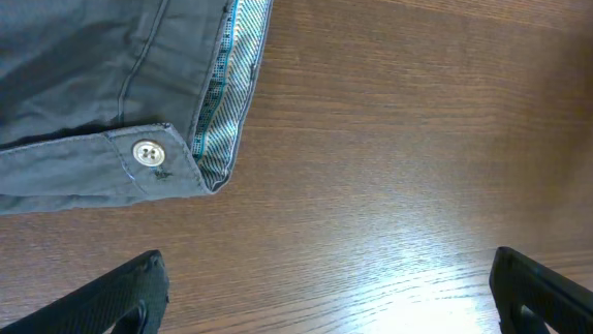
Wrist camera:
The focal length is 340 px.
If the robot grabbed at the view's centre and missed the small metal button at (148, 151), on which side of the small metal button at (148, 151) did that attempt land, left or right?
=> right
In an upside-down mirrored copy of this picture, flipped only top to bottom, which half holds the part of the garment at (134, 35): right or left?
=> left
